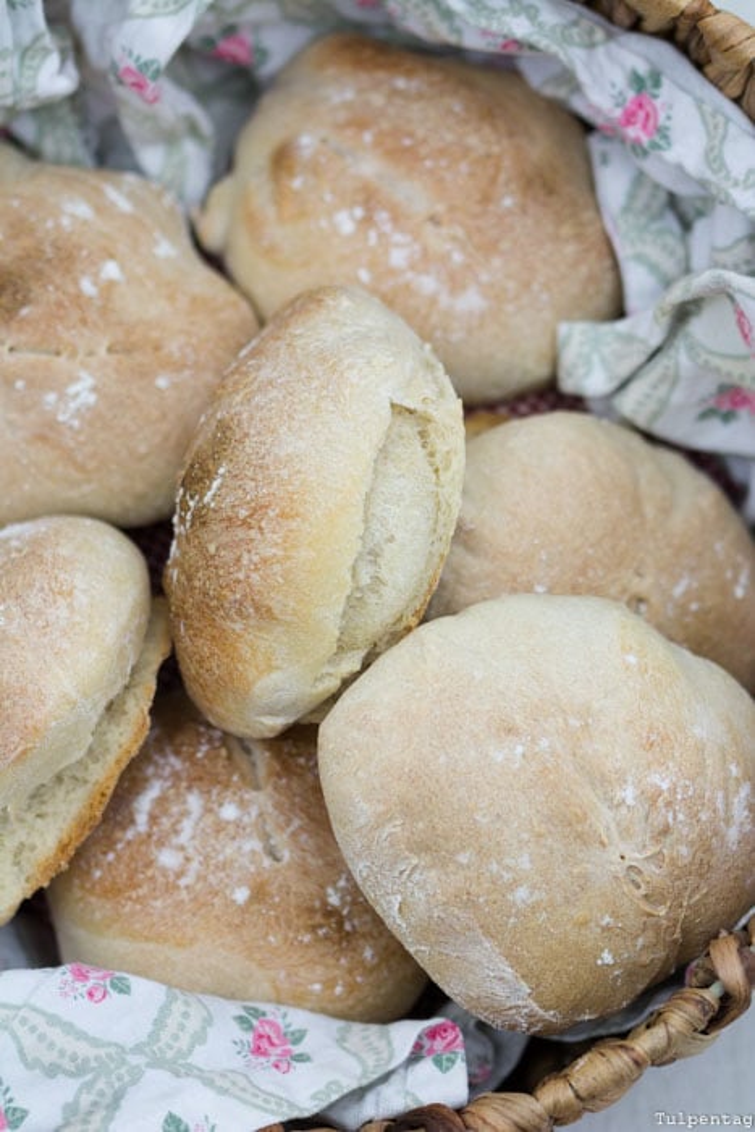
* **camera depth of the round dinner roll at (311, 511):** 38 cm
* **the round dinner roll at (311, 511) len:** 10 cm
